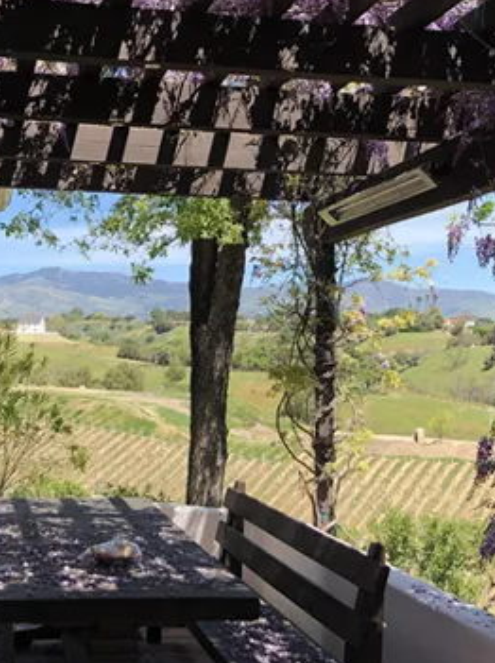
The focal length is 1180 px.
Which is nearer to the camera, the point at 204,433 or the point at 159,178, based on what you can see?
the point at 159,178

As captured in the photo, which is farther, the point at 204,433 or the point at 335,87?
the point at 204,433

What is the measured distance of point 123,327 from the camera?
61.9ft

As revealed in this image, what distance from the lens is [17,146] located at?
5779 mm

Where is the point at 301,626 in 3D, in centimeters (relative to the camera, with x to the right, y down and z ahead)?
(26, 146, 592)

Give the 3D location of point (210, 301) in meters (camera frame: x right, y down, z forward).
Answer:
(-0.31, -0.25, 9.88)

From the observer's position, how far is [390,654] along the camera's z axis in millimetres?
5098

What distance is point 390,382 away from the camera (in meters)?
8.52

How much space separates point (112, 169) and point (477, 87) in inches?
122

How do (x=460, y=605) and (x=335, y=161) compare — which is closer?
(x=460, y=605)

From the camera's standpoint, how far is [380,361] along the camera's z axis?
849 centimetres

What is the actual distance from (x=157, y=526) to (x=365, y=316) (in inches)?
115

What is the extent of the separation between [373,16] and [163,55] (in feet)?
2.64

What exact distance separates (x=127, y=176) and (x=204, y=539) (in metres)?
2.37

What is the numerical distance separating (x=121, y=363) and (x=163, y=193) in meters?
11.5

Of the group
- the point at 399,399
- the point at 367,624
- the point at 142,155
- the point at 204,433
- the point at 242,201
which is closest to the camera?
the point at 367,624

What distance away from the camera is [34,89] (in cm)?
486

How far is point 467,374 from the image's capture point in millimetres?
12917

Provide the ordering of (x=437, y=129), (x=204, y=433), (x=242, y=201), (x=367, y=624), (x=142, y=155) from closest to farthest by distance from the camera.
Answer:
(x=367, y=624), (x=437, y=129), (x=142, y=155), (x=242, y=201), (x=204, y=433)

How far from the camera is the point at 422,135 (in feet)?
16.8

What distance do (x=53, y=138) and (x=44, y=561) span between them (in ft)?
7.29

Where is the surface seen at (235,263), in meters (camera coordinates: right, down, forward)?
(-0.10, -0.57, 9.86)

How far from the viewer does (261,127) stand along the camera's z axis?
16.6ft
